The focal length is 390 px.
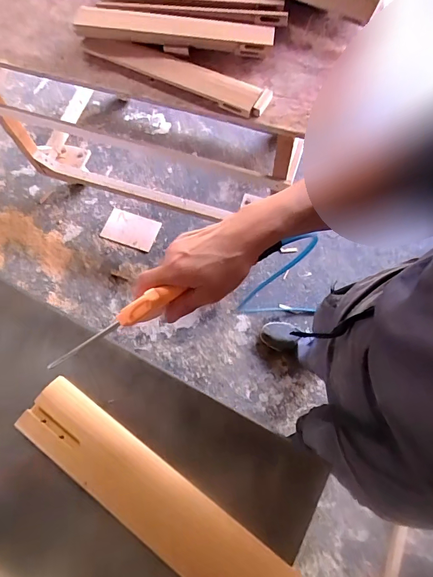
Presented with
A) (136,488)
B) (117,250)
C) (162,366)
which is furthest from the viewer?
(117,250)

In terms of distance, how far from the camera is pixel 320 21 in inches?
36.67

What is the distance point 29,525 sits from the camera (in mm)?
500

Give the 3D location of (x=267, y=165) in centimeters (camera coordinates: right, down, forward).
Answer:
(22.8, -55.6, 174.6)

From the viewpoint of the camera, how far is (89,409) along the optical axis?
51.6cm

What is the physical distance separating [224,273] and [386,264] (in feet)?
4.399

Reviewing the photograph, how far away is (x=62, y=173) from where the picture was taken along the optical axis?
1.551 meters

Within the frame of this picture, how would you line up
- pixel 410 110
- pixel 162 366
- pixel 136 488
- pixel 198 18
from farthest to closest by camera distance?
pixel 410 110 → pixel 162 366 → pixel 198 18 → pixel 136 488

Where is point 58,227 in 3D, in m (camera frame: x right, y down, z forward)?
(-0.684, -0.264, 1.678)

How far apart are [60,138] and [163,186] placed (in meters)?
0.482

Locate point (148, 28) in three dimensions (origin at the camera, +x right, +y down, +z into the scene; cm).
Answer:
(-15.3, -58.6, 87.0)

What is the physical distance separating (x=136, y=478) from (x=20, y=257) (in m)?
1.414

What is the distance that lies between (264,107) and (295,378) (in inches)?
37.31

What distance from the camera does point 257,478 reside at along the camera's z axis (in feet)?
1.604

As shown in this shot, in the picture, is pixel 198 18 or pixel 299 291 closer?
pixel 198 18

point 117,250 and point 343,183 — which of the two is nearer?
point 117,250

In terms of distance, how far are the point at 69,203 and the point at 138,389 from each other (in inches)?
55.19

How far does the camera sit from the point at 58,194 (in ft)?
5.696

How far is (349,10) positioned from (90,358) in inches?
37.99

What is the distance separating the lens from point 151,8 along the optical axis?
3.007 ft

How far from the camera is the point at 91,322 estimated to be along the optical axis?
157.6 centimetres

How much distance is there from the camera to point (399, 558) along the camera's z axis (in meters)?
1.199

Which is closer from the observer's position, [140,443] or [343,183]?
[140,443]
